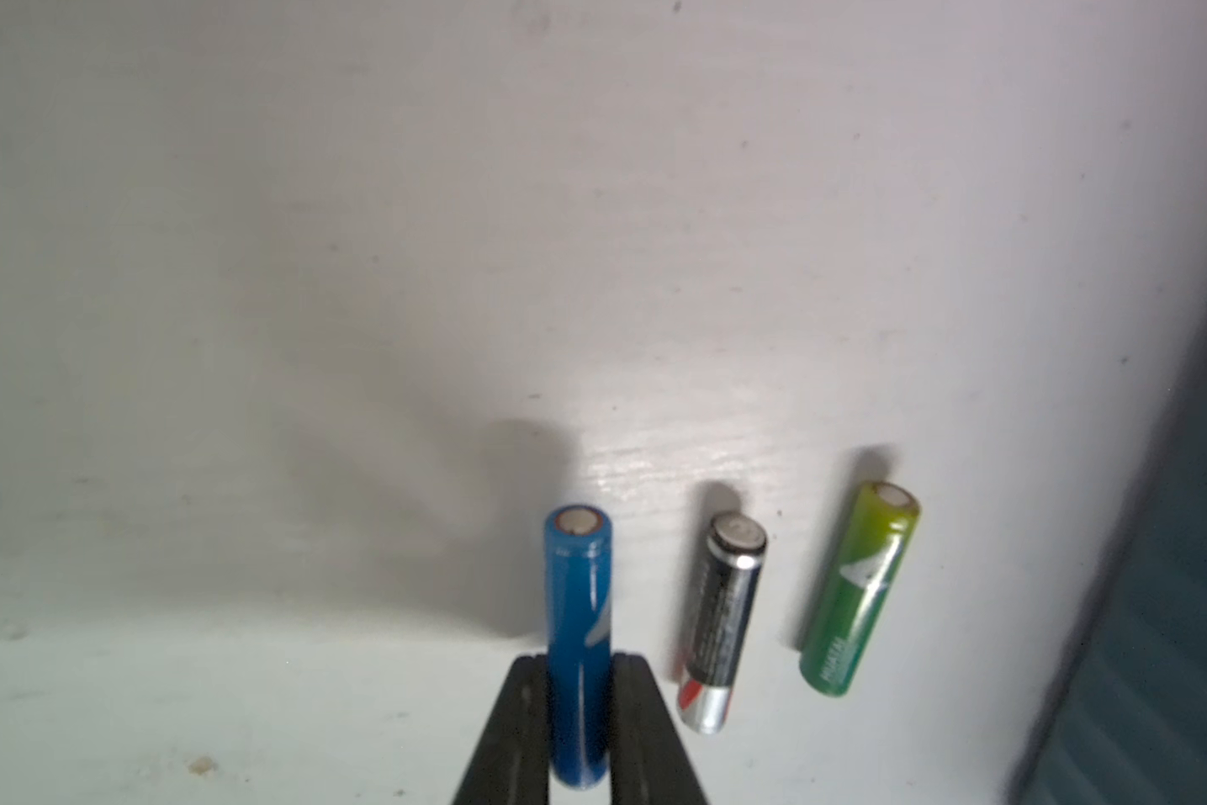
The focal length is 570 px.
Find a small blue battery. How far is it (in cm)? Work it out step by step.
Location: (574, 527)
Edges: (578, 505), (578, 787)
Size in the image = 787 - 505 = 282 px
Physical size ≈ 4.5 cm
Distance from the camera = focal length * physical size / size in the image = 570 * 4.5 / 282 = 9.1 cm
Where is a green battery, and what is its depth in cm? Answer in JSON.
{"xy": [883, 521], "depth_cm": 9.9}
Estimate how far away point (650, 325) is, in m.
0.083
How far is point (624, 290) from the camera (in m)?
0.080
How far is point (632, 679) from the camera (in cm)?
8.5
